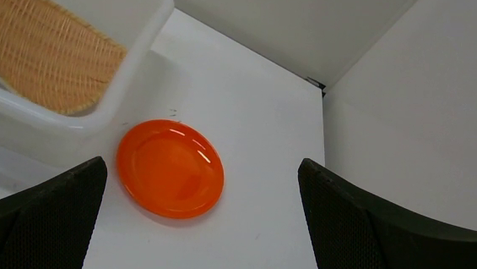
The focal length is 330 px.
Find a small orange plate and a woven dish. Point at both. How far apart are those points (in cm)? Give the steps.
Small orange plate: pixel (170, 168), depth: about 44.9 cm
Woven dish: pixel (48, 56), depth: about 43.8 cm
Gap across the image: about 22.0 cm
Depth gap = 44.9 - 43.8 = 1.1 cm
Total distance = sqrt(gap across the image^2 + depth gap^2) = sqrt(22.0^2 + 1.1^2) = 22.0 cm
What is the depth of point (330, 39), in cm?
72.9
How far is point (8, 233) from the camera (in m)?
0.08
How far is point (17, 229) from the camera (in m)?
0.08
